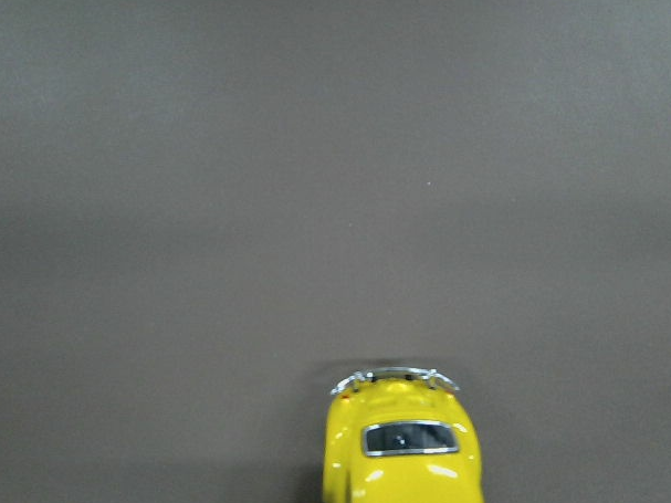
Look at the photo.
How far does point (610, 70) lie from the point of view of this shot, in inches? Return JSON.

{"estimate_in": 9.7}

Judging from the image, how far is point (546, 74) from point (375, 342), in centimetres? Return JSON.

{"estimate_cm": 15.6}

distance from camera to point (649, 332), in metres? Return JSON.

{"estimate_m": 0.189}

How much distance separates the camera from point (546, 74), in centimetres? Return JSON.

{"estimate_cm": 24.2}

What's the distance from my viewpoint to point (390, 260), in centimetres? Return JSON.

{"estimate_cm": 19.8}

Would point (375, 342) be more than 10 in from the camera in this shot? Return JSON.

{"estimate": false}

